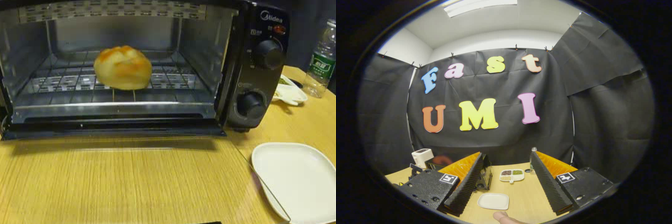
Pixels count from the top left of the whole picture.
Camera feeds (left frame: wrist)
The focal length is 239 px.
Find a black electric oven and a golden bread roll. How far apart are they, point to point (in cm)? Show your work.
Black electric oven: at (256, 67), depth: about 20.6 cm
Golden bread roll: at (122, 66), depth: about 24.6 cm
Offset in the image plane: about 13.5 cm
Depth offset = 24.6 - 20.6 = 4.0 cm
Straight-line distance = sqrt(offset in the image plane^2 + depth offset^2) = sqrt(13.5^2 + 4.0^2) = 14.1 cm
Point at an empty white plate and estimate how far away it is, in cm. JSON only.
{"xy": [304, 183], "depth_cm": 22.3}
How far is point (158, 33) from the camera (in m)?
0.364
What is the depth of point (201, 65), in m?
0.276
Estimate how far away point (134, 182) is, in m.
0.236
